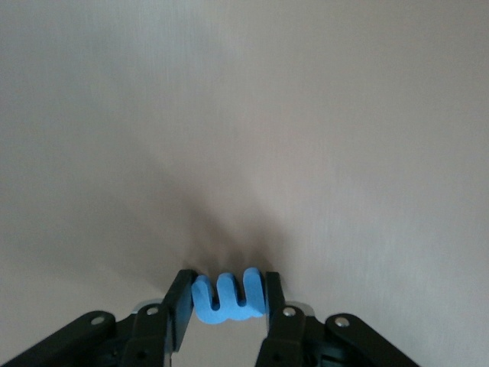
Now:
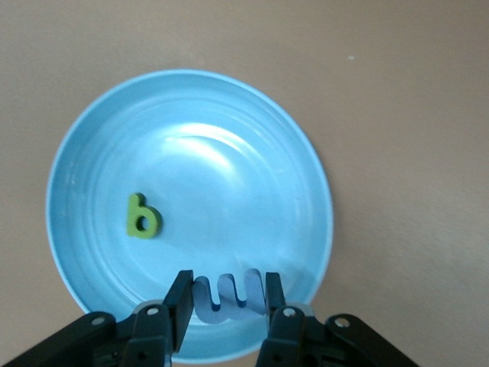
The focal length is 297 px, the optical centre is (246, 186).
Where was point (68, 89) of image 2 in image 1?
out of view
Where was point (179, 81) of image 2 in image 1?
out of view
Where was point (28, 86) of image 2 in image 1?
out of view
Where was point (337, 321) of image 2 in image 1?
on the gripper
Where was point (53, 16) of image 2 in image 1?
out of view
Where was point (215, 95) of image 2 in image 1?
out of view
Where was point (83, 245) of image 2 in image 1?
out of view
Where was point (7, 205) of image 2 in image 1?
out of view
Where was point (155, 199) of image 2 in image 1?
out of view
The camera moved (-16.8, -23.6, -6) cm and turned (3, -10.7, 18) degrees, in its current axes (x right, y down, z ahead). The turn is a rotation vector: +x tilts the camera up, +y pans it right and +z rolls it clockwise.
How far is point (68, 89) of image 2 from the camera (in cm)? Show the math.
In image 1: out of view, so can't triangulate
Depth ≈ 23.0 cm
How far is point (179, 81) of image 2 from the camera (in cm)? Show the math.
In image 1: out of view, so can't triangulate
Depth ≈ 19.6 cm
